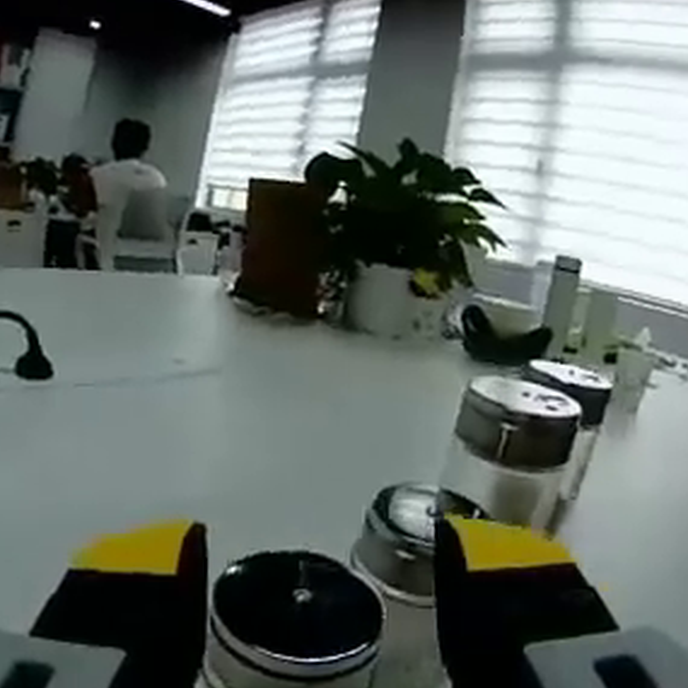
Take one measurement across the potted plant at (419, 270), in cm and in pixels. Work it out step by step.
Actual span ~ 32.5 cm
Endpoints: (395, 159), (433, 331)
Apparent span = sqrt((433 - 395)**2 + (331 - 159)**2) = 176 px
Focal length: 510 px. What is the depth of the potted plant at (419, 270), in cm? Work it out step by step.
Distance from the camera = focal length * actual span / apparent span = 510 * 32.5 / 176 = 94.2 cm
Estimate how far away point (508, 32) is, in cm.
237.4
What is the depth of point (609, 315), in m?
0.958
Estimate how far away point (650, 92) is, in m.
1.875
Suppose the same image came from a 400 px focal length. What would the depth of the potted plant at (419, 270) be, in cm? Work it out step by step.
Distance from the camera = focal length * actual span / apparent span = 400 * 32.5 / 176 = 73.9 cm
